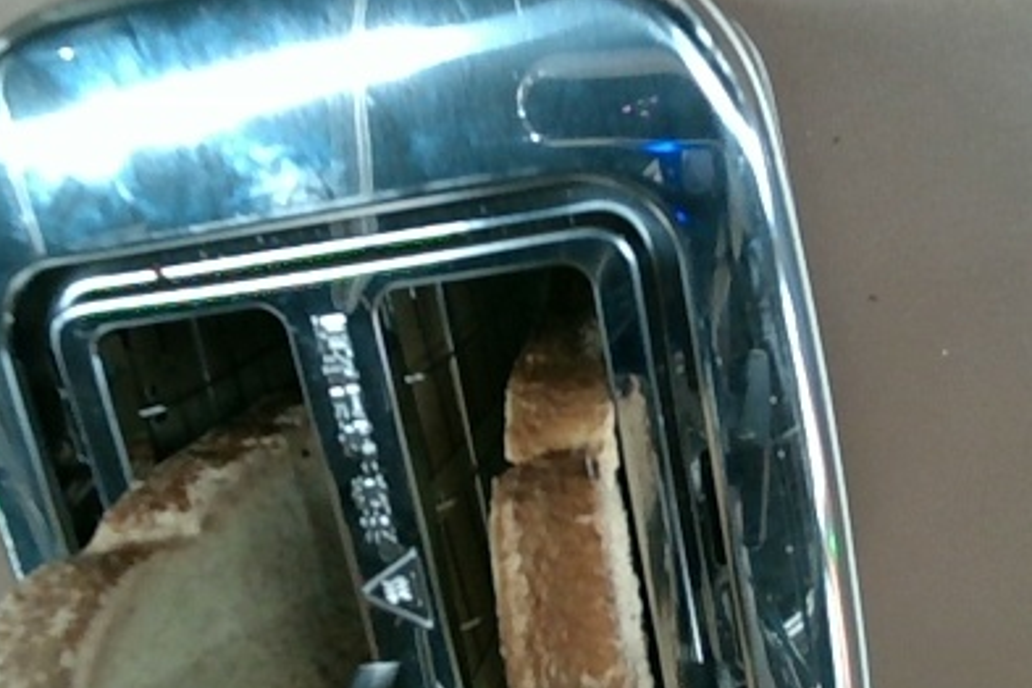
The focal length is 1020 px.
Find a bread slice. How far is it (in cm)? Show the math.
Position in the image: (563, 571)
Opposite edges: (502, 651), (644, 628)
Size in the image = √((644 - 502)² + (651 - 628)²) = 144 px
Real size ≈ 2.1 cm
Distance = focal length · real size / size in the image = 1020 · 2.1 / 144 = 14.9 cm
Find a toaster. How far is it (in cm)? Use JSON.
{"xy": [308, 166], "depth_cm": 16.0}
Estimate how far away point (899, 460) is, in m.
0.347
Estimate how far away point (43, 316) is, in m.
0.174
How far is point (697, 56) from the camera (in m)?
0.148
